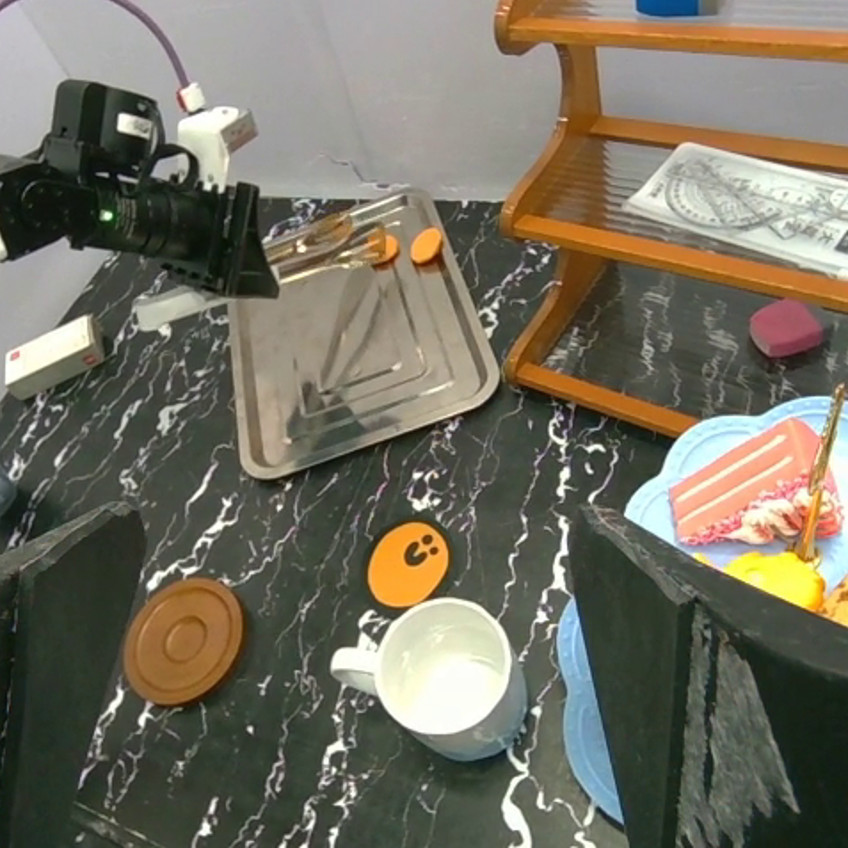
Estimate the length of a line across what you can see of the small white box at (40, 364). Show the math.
Actual size ≈ 12.0 cm
Edge pixels: (6, 381), (99, 335)
Size in the image = √((99 − 6)² + (381 − 335)²) = 104 px
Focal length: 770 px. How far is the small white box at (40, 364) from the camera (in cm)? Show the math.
Depth = focal length × actual size ÷ size in the image = 770 × 12.0 ÷ 104 = 88.8 cm
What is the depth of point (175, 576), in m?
0.697
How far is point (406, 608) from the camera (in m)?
0.611
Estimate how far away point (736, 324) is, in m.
0.670
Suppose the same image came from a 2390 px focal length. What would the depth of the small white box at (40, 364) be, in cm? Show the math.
Depth = focal length × actual size ÷ size in the image = 2390 × 12.0 ÷ 104 = 275.8 cm
